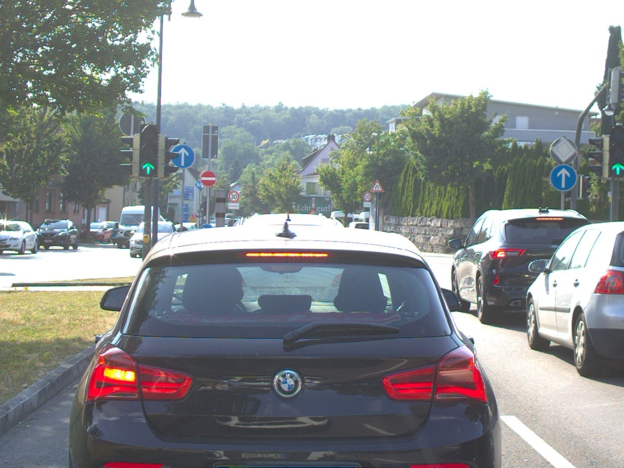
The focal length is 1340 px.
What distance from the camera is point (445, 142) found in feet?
201

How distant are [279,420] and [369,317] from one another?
83cm

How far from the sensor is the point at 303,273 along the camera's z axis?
5.28m

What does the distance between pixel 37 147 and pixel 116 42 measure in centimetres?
6261

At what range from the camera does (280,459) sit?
482 centimetres

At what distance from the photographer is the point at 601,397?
11.5 metres

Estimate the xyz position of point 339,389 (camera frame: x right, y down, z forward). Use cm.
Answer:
(10, 56, 481)

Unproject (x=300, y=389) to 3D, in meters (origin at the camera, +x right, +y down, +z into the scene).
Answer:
(-0.04, 0.54, 4.69)

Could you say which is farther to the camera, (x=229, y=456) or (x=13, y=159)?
(x=13, y=159)

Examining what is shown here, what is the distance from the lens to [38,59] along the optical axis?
1667 centimetres

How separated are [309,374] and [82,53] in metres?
11.9

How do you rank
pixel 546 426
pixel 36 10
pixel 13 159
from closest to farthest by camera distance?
1. pixel 546 426
2. pixel 36 10
3. pixel 13 159

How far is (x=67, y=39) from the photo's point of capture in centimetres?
1740

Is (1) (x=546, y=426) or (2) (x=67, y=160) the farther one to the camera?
(2) (x=67, y=160)

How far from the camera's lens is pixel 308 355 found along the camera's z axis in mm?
4911

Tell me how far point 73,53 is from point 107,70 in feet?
7.38

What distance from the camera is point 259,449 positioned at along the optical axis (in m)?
4.86

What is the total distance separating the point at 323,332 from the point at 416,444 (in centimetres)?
67

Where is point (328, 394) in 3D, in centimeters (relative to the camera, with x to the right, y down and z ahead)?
(6, 58, 488)

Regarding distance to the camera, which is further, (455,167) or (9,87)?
(455,167)

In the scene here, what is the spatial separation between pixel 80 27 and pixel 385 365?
41.1ft

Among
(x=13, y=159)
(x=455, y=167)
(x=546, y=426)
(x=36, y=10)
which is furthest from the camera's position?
(x=13, y=159)

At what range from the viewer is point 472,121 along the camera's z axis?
6084cm
